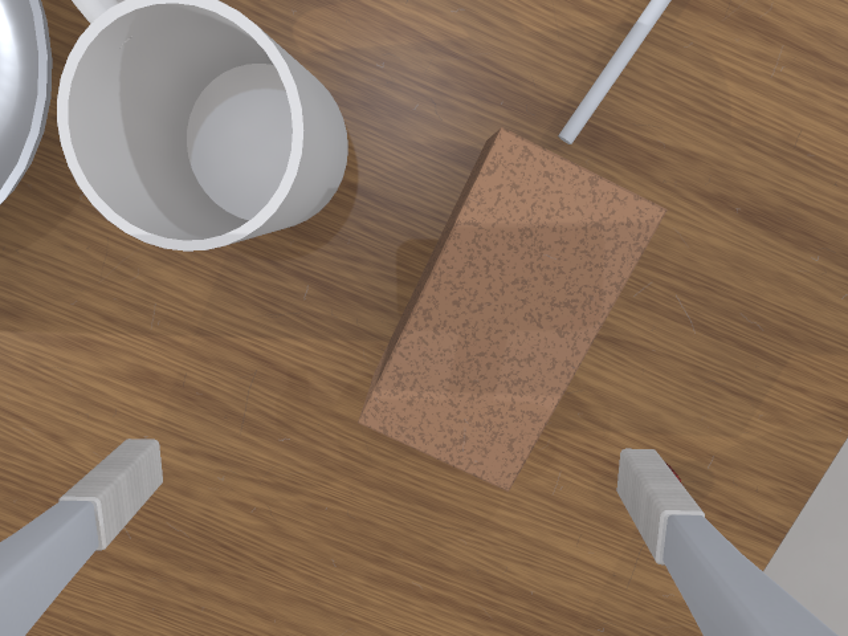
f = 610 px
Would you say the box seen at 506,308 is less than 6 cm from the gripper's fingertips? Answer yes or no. no
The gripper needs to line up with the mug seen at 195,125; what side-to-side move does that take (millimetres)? left by 86
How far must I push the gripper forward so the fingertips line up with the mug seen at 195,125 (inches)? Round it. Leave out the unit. 5
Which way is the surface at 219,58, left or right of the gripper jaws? left
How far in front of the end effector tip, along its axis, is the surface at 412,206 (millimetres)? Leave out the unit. 132
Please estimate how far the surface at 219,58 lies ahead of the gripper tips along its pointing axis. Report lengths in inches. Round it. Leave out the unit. 4
